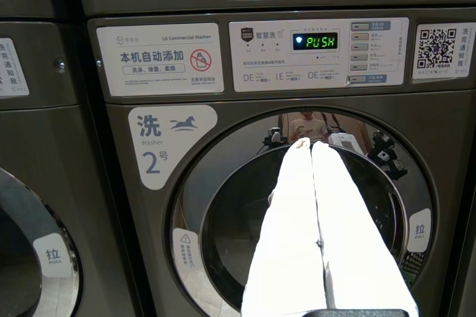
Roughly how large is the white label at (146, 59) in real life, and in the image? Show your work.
True size ≈ 18.6 cm
Edge pixels: (103, 61), (221, 57)
Size in pixels = √((221 - 103)² + (61 - 57)²) = 118 px
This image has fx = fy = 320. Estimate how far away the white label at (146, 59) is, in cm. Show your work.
Distance from the camera = focal length × true size / size in pixels = 320 × 18.6 / 118 = 50.4 cm
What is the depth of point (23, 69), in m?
0.51
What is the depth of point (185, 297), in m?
0.68
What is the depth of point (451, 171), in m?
0.61
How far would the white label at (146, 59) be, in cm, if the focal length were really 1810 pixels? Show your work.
Distance from the camera = focal length × true size / size in pixels = 1810 × 18.6 / 118 = 285.3 cm
